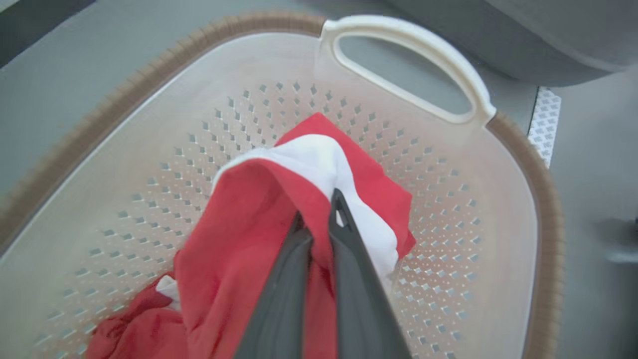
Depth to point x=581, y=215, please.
Approximately 12.2 inches
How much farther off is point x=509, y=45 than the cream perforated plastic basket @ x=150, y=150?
Approximately 4.2 inches
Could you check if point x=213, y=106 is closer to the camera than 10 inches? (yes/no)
Yes
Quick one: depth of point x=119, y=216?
Approximately 5.5 inches
